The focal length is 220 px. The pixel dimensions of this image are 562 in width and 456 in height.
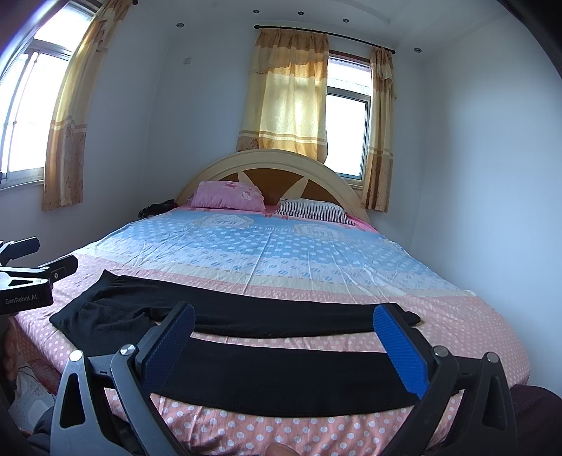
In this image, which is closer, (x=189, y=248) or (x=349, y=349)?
(x=349, y=349)

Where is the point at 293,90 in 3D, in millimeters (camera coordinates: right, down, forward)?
(101, -1483, 1749)

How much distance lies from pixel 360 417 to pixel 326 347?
15.9cm

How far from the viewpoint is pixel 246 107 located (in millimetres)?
1780

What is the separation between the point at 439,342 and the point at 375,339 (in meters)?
0.167

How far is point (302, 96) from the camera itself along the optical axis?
1.795m

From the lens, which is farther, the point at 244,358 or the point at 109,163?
the point at 109,163

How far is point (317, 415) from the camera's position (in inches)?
9.00

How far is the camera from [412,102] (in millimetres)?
1708

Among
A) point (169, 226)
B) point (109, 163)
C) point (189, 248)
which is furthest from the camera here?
point (109, 163)

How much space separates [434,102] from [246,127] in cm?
202.4

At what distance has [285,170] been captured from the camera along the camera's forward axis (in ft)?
6.388

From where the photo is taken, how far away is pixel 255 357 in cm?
32.6

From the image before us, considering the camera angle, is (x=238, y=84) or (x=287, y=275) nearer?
(x=287, y=275)

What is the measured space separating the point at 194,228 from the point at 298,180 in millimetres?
1201

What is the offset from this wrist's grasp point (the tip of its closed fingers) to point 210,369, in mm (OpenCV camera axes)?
(-116, 168, 158)

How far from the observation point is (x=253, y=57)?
1.604 metres

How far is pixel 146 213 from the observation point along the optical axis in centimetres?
163.2

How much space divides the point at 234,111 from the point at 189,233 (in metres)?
1.509

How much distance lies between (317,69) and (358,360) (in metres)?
2.415

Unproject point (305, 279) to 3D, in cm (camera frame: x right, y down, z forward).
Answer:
(7.0, 12.0, 66.8)

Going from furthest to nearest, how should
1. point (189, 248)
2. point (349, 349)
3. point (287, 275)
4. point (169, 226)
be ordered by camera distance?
1. point (169, 226)
2. point (189, 248)
3. point (287, 275)
4. point (349, 349)

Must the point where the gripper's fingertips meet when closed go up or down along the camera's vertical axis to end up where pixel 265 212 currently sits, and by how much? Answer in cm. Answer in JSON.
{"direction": "up", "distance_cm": 26.9}

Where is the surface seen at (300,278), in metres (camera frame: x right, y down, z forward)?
(0.055, 0.117, 0.677)

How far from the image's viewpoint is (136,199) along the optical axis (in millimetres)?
1913

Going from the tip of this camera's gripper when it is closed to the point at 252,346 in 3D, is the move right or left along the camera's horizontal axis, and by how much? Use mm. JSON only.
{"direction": "left", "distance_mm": 56}

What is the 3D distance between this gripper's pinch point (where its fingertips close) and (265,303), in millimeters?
404
